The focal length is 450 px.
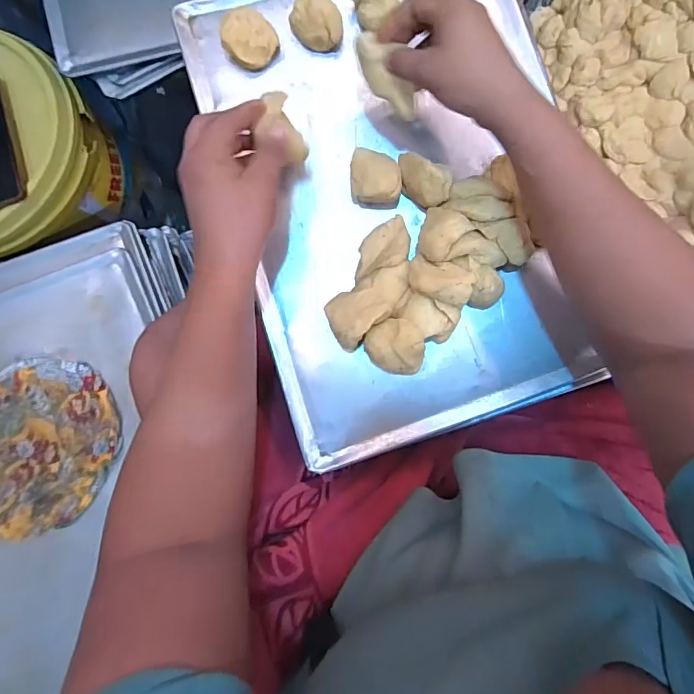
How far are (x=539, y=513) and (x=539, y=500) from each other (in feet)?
0.060

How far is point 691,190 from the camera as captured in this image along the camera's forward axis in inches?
23.11

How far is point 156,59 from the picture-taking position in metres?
0.528

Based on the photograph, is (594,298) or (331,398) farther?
(331,398)

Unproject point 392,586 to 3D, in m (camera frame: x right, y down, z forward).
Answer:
(0.040, 0.176, 0.373)

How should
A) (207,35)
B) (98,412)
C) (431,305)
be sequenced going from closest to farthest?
(431,305) < (207,35) < (98,412)

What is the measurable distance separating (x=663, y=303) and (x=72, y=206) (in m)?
0.658

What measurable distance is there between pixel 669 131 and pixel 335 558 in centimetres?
74.5

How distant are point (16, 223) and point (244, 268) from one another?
385mm

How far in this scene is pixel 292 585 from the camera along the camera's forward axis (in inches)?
16.29

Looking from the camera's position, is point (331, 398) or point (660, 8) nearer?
point (331, 398)

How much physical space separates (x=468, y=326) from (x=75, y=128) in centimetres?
52.6

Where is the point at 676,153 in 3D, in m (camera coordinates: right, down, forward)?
(0.515, -0.300, 0.598)

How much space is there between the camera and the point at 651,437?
0.305 metres

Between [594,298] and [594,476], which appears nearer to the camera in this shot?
[594,298]

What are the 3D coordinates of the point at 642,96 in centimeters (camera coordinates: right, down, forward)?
(47.3, -40.0, 60.7)

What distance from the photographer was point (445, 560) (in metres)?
0.358

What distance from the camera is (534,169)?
11.19 inches

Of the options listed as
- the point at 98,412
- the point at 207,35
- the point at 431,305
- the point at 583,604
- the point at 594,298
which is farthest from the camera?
the point at 98,412

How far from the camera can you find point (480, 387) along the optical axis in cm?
39.7

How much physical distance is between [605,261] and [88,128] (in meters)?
0.647

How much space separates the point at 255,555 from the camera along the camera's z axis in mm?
430

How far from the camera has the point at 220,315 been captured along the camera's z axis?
341 mm
